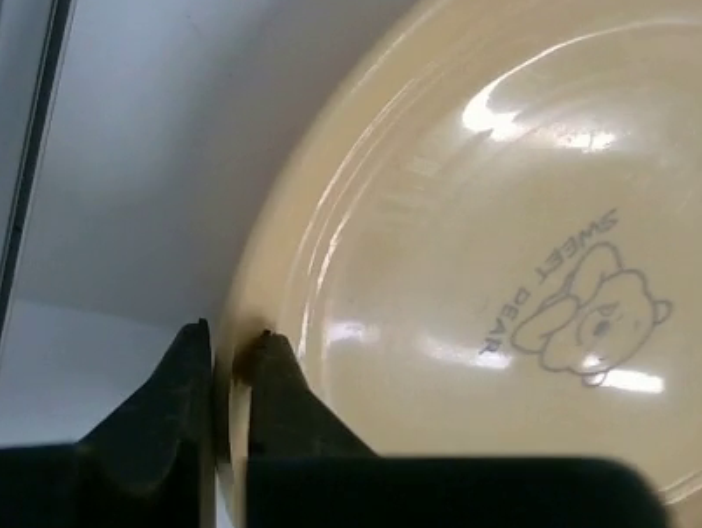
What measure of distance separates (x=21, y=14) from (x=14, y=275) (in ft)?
0.169

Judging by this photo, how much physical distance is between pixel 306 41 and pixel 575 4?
53mm

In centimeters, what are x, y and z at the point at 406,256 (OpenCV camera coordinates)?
(1.2, -0.2, 15.0)

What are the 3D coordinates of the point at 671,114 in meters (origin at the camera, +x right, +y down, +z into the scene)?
(0.068, -0.032, 0.153)

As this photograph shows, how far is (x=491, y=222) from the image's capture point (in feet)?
0.499

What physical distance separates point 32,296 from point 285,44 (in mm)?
73

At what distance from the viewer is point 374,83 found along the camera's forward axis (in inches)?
5.19

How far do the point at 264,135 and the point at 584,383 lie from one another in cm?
10.7

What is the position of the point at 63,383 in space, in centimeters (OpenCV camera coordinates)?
(-6.5, 2.7, 14.8)

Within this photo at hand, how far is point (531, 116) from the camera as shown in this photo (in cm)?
14.5

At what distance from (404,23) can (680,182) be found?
0.076 meters

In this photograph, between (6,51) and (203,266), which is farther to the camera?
(203,266)

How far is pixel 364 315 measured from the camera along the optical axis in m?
0.154

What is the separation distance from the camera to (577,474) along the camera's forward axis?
0.116ft

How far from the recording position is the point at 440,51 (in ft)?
0.436

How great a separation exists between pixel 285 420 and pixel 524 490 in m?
0.061

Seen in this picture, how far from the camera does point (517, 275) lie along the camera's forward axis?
0.160 metres

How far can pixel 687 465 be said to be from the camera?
8.33 inches

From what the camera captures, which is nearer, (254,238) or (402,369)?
(254,238)

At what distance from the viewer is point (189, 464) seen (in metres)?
0.084

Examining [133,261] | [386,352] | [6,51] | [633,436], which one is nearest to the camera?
[6,51]

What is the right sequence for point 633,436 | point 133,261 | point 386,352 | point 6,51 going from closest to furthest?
1. point 6,51
2. point 133,261
3. point 386,352
4. point 633,436

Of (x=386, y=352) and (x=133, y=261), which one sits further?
(x=386, y=352)
